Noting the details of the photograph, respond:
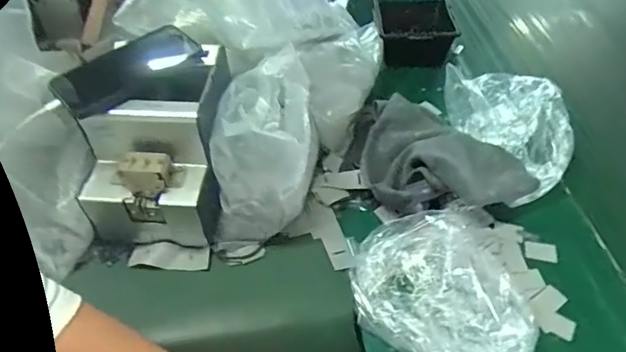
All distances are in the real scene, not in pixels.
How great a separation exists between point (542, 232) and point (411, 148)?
17.6 centimetres

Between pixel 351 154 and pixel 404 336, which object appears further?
pixel 351 154

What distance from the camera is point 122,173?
507 millimetres

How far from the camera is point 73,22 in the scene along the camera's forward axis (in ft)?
2.170

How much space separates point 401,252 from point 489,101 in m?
0.254

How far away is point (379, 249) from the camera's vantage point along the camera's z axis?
0.536m

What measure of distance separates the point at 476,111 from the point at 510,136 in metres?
0.067

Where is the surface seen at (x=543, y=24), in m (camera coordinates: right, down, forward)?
(0.903, -0.595, 1.946)

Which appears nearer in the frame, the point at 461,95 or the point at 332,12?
the point at 461,95

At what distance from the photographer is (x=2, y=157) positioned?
51.7 cm

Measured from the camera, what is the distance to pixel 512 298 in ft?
1.567

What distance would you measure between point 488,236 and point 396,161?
135mm

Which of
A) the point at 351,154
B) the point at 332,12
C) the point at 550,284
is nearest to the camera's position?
the point at 550,284

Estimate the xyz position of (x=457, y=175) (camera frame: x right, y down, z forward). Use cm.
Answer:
(16.4, 0.0, 56.3)

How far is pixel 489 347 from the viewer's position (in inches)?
17.12

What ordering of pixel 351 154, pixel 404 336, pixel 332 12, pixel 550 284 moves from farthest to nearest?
pixel 332 12, pixel 351 154, pixel 550 284, pixel 404 336

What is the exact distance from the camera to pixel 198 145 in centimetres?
52.7

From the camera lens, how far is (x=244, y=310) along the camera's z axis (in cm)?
52.6

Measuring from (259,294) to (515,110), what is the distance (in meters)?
0.396

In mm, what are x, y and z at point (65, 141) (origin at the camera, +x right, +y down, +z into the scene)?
(-283, -39, 567)

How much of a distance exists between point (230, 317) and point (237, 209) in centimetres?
11.3

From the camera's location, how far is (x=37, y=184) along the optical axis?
532 millimetres
